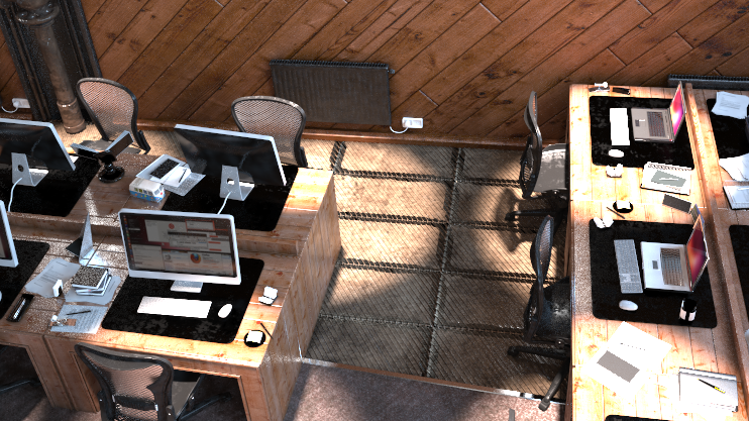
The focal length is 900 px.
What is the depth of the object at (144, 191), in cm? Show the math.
Edges: (129, 185), (165, 193)
Physical size ≈ 25.6 cm
Size in pixels = √((165 - 129)² + (193 - 185)²) = 37 px
Distance = focal length · physical size / size in pixels = 900 · 25.6 / 37 = 622.7 cm
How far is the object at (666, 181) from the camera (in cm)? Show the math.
Edges: (642, 175), (691, 182)
Physical size ≈ 33.1 cm
Size in pixels = √((691 - 642)² + (182 - 175)²) = 49 px
Distance = focal length · physical size / size in pixels = 900 · 33.1 / 49 = 608.0 cm
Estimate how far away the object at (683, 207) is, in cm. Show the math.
Edges: (664, 195), (704, 224)
Physical size ≈ 31.8 cm
Size in pixels = √((704 - 664)² + (224 - 195)²) = 49 px
Distance = focal length · physical size / size in pixels = 900 · 31.8 / 49 = 584.1 cm
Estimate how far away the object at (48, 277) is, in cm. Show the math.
Edges: (24, 291), (79, 265)
Physical size ≈ 39.0 cm
Size in pixels = √((79 - 24)² + (291 - 265)²) = 61 px
Distance = focal length · physical size / size in pixels = 900 · 39.0 / 61 = 575.4 cm
